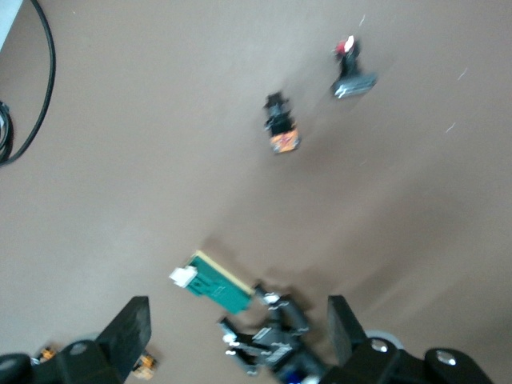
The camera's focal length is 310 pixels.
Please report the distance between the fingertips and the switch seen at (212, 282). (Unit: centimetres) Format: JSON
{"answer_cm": 33.4}
